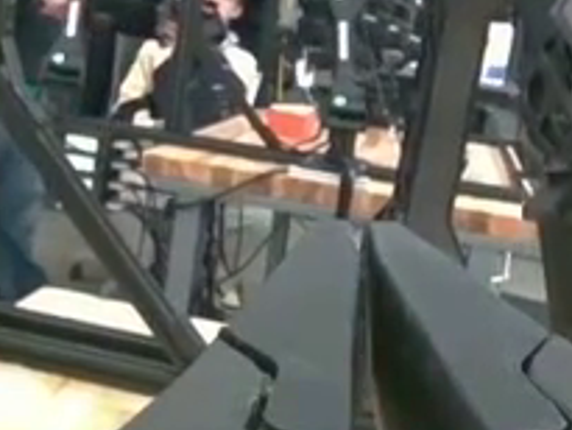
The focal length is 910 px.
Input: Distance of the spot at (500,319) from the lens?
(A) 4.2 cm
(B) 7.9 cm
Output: (B) 7.9 cm
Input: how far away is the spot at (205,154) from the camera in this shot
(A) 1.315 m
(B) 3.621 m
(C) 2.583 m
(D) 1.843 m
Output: (D) 1.843 m
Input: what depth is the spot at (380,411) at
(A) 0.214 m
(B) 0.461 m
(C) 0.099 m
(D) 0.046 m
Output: (C) 0.099 m
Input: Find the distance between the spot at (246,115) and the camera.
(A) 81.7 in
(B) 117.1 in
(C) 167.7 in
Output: (A) 81.7 in
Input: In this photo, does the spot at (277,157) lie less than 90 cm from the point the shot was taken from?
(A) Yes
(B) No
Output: (B) No
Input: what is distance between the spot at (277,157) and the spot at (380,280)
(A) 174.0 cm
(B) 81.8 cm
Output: (A) 174.0 cm
